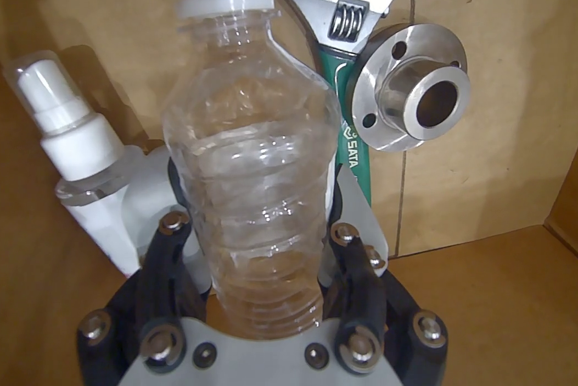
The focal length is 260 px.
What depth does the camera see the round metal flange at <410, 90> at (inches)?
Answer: 4.0 inches.
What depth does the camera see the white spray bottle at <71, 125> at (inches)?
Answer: 4.1 inches.
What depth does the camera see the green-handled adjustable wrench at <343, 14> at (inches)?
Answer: 4.0 inches.
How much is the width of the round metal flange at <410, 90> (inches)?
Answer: 2.4 inches.
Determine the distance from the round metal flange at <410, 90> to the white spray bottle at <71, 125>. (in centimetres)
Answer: 13.7 centimetres.
